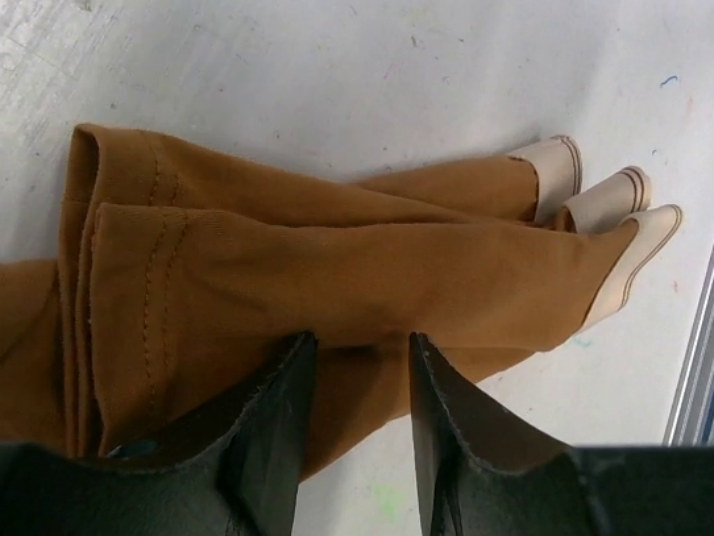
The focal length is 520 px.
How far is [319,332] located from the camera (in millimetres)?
142

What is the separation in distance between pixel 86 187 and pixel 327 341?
0.071 metres

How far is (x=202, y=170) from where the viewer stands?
122mm

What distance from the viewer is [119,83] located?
0.117 metres

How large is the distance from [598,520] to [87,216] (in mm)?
107

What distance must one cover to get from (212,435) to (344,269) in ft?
0.214

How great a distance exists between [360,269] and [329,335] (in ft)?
0.067

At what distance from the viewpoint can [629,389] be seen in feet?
0.966

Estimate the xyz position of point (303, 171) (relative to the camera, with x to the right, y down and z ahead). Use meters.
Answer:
(-0.015, -0.028, 0.148)

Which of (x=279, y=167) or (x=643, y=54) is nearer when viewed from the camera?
(x=279, y=167)

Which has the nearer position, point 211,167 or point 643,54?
point 211,167

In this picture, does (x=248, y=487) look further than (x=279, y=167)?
No

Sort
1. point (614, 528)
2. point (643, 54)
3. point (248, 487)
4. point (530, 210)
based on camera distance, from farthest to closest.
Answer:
point (643, 54) > point (530, 210) > point (248, 487) > point (614, 528)

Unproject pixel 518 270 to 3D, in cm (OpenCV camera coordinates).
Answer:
(5.3, 0.1, 16.7)

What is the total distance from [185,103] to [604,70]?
0.208 metres

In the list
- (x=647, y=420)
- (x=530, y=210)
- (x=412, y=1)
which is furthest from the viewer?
(x=647, y=420)

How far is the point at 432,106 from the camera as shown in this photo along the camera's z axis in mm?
174

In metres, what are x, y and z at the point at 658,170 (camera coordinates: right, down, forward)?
(0.179, -0.058, 0.292)

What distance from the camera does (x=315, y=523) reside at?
164mm

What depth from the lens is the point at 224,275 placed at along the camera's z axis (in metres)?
0.121

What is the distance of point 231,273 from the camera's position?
0.122 meters

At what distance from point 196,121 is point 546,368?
0.186m

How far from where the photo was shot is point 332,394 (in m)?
0.151
